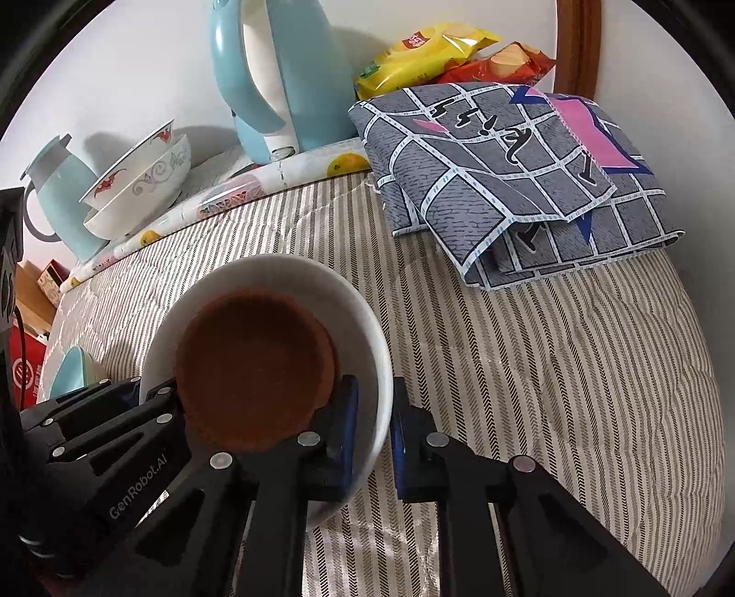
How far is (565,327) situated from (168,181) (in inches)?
16.40

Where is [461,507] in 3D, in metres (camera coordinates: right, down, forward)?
(0.020, 0.045, 0.052)

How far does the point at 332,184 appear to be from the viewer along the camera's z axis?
0.786 ft

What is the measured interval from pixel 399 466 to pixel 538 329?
0.12 metres

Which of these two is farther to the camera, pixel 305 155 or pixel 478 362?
pixel 305 155

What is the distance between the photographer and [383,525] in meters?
0.11

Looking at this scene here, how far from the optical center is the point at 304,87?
197 mm

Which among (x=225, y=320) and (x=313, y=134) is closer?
(x=225, y=320)

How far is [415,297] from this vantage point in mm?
171

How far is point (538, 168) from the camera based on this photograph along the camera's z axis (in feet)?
0.55

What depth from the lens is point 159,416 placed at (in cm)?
7.8

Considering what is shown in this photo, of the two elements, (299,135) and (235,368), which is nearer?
(235,368)

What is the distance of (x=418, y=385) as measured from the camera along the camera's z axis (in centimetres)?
14.5

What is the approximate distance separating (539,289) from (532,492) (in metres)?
0.14

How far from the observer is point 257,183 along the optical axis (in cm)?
22.9

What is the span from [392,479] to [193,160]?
0.52m

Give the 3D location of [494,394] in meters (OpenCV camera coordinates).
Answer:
(0.065, 0.043, 0.136)

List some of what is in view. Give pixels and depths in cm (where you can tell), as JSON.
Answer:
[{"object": "brown dish", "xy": [252, 367], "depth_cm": 12.0}, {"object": "pale blue jug", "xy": [60, 197]}]
